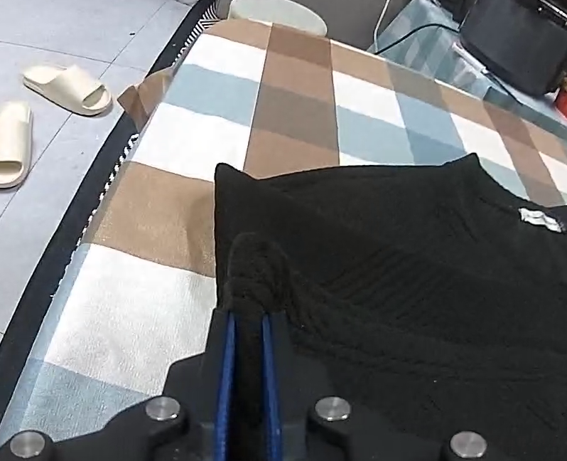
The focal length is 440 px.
the black knit garment at <474, 304> or the black box-shaped appliance at <520, 30> nearer to camera
=> The black knit garment
How far away does the checked tablecloth at <303, 98> sit from the point where this was shot, in millimetres?
=> Approx. 381 mm
distance camera the surface at <216, 33>
(in millimetres)
=> Approx. 422 mm
I'd like to know the distance between the black knit garment at <474, 304> and the checked tablecloth at <303, 98>. (in millimetres)
=> Approx. 234 mm
